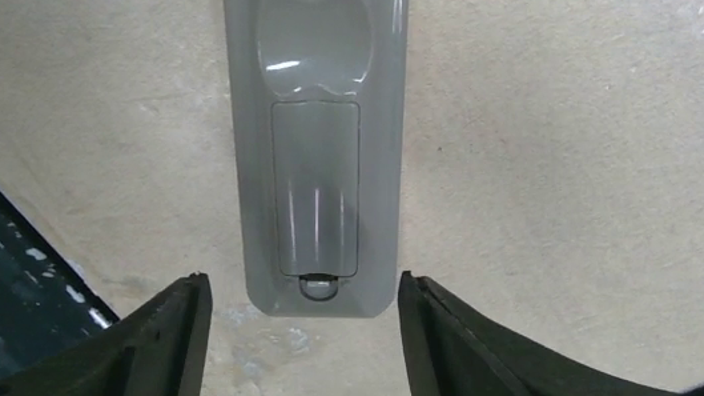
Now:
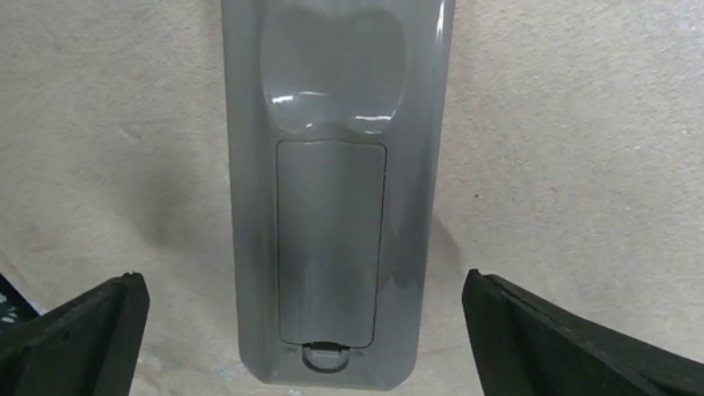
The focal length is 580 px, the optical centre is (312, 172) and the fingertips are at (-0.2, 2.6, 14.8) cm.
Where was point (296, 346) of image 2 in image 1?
[293, 277]
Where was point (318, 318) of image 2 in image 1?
[311, 251]
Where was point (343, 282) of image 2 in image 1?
[330, 219]
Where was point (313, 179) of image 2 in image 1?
[301, 133]
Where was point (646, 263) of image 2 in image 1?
[585, 201]
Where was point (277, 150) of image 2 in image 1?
[271, 110]
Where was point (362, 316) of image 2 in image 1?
[347, 248]
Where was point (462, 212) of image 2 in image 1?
[429, 163]
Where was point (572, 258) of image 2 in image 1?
[523, 199]
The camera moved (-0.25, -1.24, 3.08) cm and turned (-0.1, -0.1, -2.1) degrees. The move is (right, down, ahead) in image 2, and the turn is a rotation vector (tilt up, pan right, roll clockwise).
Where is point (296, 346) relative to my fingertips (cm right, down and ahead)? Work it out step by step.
Match in image 1: (293, 277)
Lens distortion: small
Without the rotation = (293, 277) rotated by (0.1, 0.1, 2.1) degrees = (290, 275)
Disparity in y = 275 - 346 = -71 px
Pixels from centre = 275 - 172 = 103 px
Depth = (focal length * move down - pixels from centre * move ahead) / disparity = (580 * (-1.24) - 103 * 3.08) / (-71) = (-719.2 - 317.24) / (-71) = -1036.44 / (-71) = 14.6 cm
Right of the camera = (x - centre x) * depth / focal length = (296 - 312) * 14.6 / 580 = -0.4 cm
Down from the camera = (y - centre y) * depth / focal length = (346 - 172) * 14.6 / 580 = 4.4 cm
Offset = (right, down, depth) - fingertips = (-0.4, 4.4, 14.6) - (-0.2, 2.6, 14.8) = (-0.2, 1.8, -0.2) cm
Is that point where the fingertips would close? maybe
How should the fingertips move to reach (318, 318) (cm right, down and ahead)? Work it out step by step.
Match in image 1: (311, 251)
Lens distortion: small
Without the rotation = (311, 251) rotated by (0.1, 0.1, 2.1) degrees = (309, 250)
Disparity in y = 250 - 318 = -68 px
Pixels from centre = 250 - 172 = 78 px
Depth = (focal length * move down - pixels from centre * move ahead) / disparity = (580 * (-1.24) - 78 * 3.08) / (-68) = (-719.2 - 240.24) / (-68) = -959.44 / (-68) = 14.1 cm
Right of the camera = (x - centre x) * depth / focal length = (318 - 312) * 14.1 / 580 = 0.1 cm
Down from the camera = (y - centre y) * depth / focal length = (318 - 172) * 14.1 / 580 = 3.5 cm
Offset = (right, down, depth) - fingertips = (0.1, 3.5, 14.1) - (-0.2, 2.6, 14.8) = (0.3, 0.9, -0.7) cm
Is that point where the fingertips would close? yes
